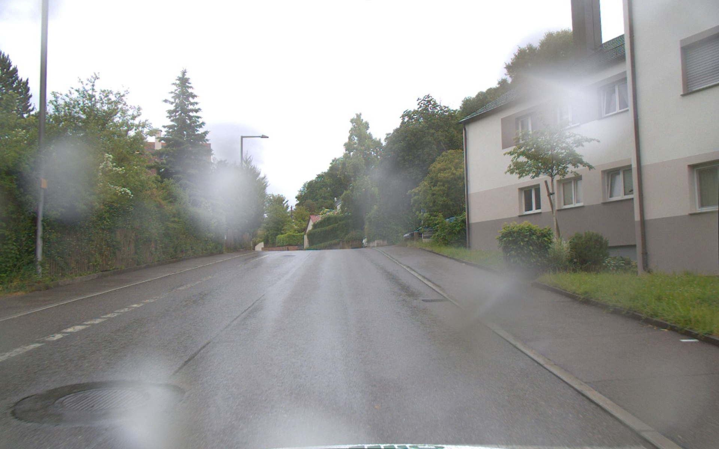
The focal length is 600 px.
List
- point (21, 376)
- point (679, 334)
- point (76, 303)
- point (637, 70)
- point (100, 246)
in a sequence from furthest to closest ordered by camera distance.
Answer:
point (100, 246) → point (637, 70) → point (76, 303) → point (679, 334) → point (21, 376)

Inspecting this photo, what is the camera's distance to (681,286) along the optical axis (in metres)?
9.69

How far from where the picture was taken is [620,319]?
888cm

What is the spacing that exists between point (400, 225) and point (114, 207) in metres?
41.6

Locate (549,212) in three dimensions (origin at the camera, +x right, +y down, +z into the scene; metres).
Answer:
(6.98, -0.29, 22.99)

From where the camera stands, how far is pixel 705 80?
14.2m

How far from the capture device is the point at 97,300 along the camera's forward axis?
12428mm

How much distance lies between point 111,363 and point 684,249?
13.0 m

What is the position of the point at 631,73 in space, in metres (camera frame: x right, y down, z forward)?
(6.99, -3.69, 15.85)

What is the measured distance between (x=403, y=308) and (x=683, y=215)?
7836 mm

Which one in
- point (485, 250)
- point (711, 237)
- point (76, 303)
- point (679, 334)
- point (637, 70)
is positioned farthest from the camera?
point (485, 250)

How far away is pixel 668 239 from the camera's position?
1480cm

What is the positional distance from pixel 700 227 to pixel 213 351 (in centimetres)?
1183

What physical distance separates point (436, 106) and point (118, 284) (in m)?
30.7

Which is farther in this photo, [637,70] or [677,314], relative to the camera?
[637,70]

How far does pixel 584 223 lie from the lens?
70.3 ft

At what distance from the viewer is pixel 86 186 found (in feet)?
49.1

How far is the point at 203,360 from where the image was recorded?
690 cm

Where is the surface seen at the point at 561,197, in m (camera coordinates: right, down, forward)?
(7.33, -0.84, 22.61)

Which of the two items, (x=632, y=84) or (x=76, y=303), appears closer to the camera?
(x=76, y=303)

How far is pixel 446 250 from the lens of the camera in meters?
25.7

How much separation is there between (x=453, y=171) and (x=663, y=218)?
1938 centimetres

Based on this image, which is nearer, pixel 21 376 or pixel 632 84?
pixel 21 376
